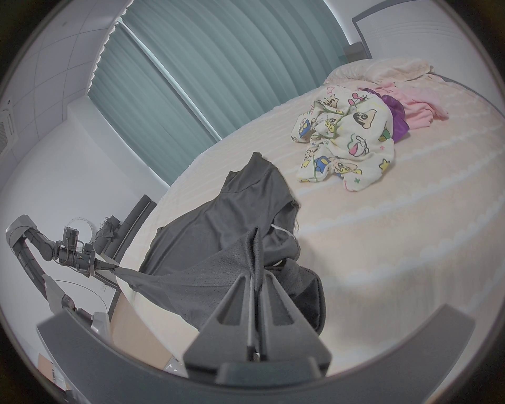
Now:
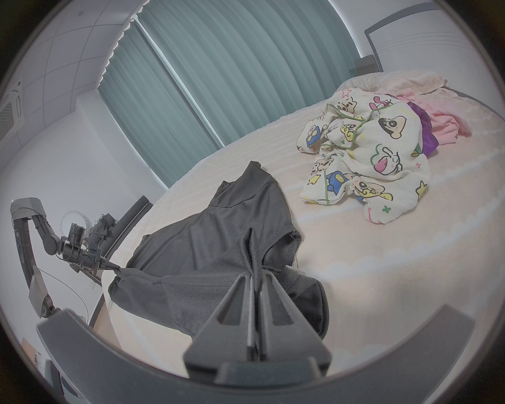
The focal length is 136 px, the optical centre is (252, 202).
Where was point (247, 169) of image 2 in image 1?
[251, 160]
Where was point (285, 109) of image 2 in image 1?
[278, 98]
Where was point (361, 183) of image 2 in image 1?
[339, 163]
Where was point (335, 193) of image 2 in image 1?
[321, 172]
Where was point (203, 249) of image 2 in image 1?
[223, 225]
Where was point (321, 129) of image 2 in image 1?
[310, 121]
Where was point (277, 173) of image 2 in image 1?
[276, 160]
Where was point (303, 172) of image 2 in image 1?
[298, 158]
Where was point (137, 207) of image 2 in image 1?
[140, 207]
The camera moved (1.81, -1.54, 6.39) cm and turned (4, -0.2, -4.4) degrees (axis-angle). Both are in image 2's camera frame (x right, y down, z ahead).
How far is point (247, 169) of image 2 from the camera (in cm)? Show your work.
In image 1: (251, 160)
Lens distortion: small
With the camera's turn undone = (251, 160) rotated by (-4, 0.2, 4.4) degrees = (254, 170)
Shift in x = 254 - 247 = 7 px, too small to triangulate
Depth by eye ≈ 30.6 cm
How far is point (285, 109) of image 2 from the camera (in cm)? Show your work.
In image 1: (278, 98)
Lens distortion: too large to triangulate
Depth by eye ≈ 122.4 cm
